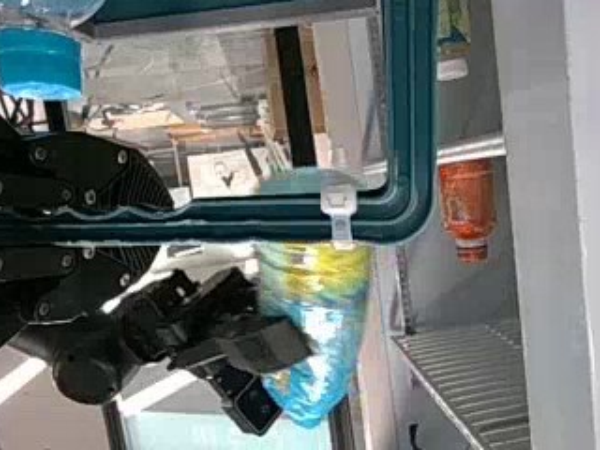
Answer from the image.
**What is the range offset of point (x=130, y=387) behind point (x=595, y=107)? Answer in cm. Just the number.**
70.1

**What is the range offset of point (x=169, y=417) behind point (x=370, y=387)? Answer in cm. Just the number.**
13.6

